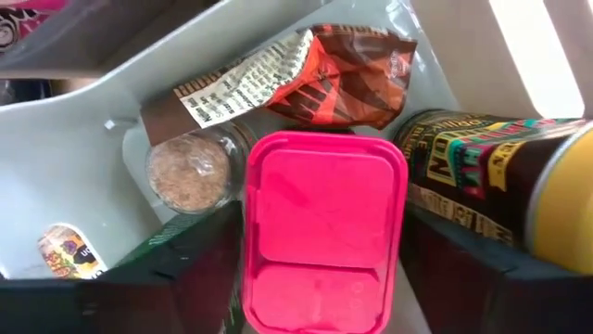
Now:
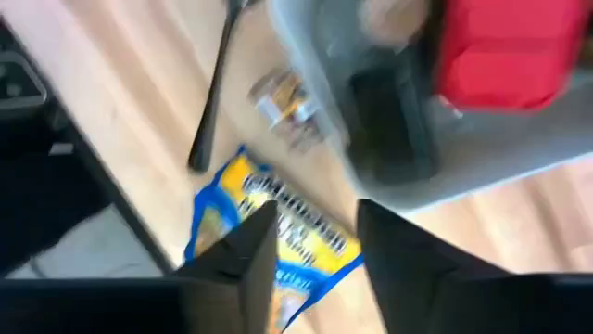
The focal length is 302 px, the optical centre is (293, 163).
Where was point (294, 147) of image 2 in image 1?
hidden
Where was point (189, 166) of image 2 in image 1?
out of view
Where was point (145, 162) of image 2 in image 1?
out of view
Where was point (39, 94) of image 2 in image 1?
out of view
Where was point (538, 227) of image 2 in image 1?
out of view
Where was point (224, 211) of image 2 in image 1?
out of view
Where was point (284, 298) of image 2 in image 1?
out of view
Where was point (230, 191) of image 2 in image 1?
out of view
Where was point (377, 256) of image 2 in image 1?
on the gripper
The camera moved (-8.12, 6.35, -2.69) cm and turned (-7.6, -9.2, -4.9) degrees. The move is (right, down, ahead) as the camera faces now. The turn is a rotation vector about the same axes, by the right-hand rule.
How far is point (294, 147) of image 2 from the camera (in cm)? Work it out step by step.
Same point in image 1: hidden, so can't triangulate
Estimated depth ≈ 24.0 cm
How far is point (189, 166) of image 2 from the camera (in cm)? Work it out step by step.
Same point in image 1: out of view, so can't triangulate
Estimated depth ≈ 26.6 cm
